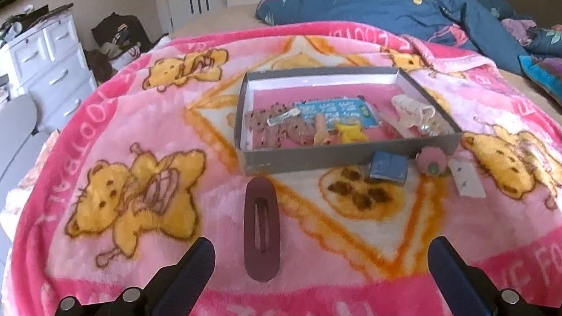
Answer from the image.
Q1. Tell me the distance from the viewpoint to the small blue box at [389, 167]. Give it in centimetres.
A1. The depth is 29.5 centimetres.

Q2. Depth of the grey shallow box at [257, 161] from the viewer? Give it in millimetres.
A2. 295 millimetres from the camera.

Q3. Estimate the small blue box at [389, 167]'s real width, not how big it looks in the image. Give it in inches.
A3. My estimate is 1.7 inches.

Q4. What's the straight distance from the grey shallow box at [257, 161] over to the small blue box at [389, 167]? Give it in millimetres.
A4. About 152 millimetres.

